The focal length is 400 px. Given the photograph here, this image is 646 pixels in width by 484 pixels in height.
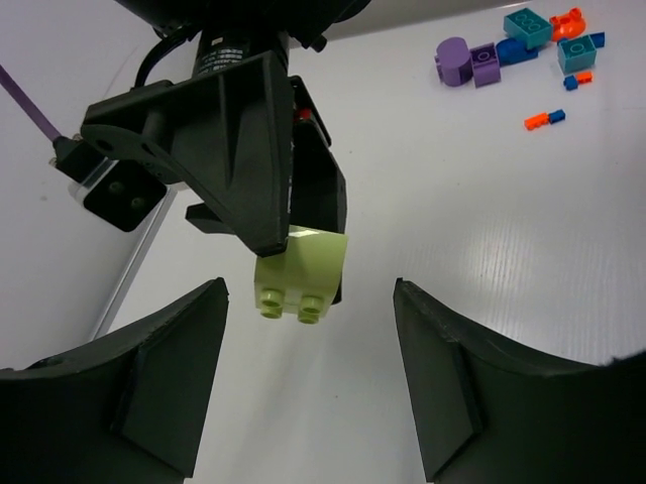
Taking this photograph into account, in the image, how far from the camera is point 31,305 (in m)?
0.556

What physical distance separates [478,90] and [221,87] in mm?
451

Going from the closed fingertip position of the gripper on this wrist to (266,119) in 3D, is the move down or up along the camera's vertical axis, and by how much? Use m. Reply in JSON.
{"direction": "up", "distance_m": 0.067}

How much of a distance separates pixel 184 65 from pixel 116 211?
63.2cm

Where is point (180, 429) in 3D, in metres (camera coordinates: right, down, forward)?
(-0.039, 0.049, 0.104)

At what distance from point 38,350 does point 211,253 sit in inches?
11.32

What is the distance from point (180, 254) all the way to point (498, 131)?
0.468m

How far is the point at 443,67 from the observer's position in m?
0.520

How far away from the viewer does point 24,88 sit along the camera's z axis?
0.539 meters

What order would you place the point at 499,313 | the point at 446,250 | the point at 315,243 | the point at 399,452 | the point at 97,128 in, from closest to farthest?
the point at 315,243 < the point at 97,128 < the point at 399,452 < the point at 499,313 < the point at 446,250

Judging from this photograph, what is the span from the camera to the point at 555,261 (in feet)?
1.228

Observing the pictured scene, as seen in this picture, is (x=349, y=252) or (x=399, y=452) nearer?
(x=399, y=452)

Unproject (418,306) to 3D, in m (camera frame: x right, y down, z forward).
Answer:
(0.027, 0.019, 0.115)

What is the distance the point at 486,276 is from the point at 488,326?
51mm

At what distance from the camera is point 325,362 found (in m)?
0.418

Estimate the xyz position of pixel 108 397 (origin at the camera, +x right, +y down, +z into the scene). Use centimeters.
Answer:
(-3.9, 2.8, 7.0)

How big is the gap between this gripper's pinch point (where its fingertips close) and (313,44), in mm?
160

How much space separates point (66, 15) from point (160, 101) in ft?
1.917

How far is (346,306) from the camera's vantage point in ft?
1.445

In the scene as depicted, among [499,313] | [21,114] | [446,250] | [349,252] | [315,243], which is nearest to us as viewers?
[315,243]

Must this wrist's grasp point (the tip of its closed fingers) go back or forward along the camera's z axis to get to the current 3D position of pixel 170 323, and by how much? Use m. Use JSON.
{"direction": "back", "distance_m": 0.048}

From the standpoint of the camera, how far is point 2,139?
518 millimetres

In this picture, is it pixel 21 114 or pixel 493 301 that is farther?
pixel 21 114

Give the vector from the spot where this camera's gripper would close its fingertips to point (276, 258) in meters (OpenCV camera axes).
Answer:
(-0.011, -0.013, -0.009)

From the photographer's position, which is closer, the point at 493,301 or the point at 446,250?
the point at 493,301

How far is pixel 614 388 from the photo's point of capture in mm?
42

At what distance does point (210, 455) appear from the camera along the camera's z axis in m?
0.419
